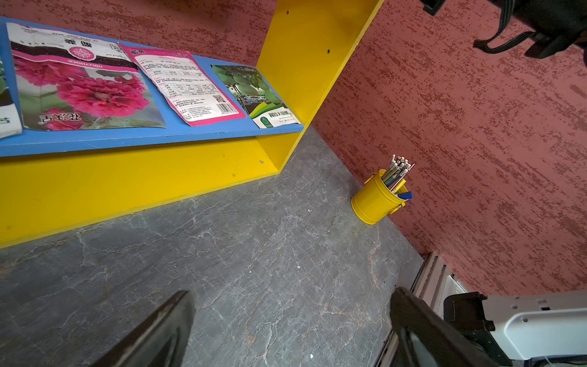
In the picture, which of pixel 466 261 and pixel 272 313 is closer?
pixel 272 313

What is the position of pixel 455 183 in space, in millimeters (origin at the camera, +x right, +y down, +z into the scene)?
(449, 2, 564)

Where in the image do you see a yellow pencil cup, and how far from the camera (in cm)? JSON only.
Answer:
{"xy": [375, 200], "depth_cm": 52.7}

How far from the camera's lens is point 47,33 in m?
0.252

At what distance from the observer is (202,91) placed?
0.326 metres

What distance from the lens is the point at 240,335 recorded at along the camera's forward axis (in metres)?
0.285

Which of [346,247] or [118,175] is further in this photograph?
[346,247]

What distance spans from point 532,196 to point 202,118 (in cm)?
71.3

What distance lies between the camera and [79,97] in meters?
0.217

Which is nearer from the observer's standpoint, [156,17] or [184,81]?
[184,81]

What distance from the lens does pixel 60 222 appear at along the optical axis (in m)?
0.263

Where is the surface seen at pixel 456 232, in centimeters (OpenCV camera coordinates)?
(47.1, 13.4, 58.7)

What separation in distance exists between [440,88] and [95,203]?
762 mm

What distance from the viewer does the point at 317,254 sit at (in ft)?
1.404

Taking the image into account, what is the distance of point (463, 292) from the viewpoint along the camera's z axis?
22.85 inches

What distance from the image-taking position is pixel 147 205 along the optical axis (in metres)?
0.326

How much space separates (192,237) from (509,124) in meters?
0.709

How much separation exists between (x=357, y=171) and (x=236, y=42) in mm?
541
